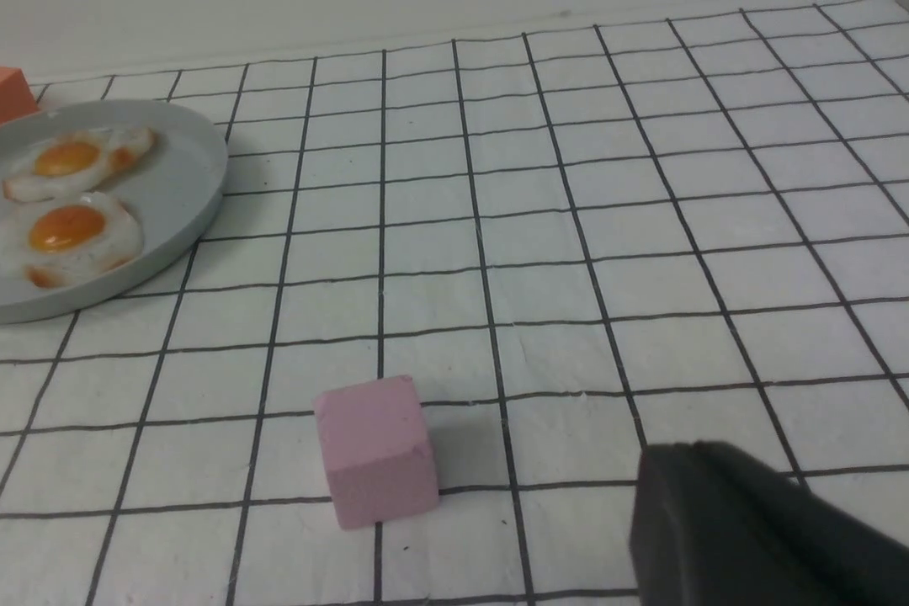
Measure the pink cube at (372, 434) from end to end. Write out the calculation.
Actual size: about 4.6 cm
Edge pixels: (361, 383), (391, 518)
Size in the image = sqrt((391 - 361)^2 + (518 - 383)^2) = 138 px
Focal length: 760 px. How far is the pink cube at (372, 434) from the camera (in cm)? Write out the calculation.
Depth = focal length * actual size / size in the image = 760 * 4.6 / 138 = 25.3 cm
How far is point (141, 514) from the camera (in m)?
0.28
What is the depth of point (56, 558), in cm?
26.6
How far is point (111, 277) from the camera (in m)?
0.35
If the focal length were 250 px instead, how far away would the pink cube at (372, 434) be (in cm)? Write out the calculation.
Depth = focal length * actual size / size in the image = 250 * 4.6 / 138 = 8.3 cm
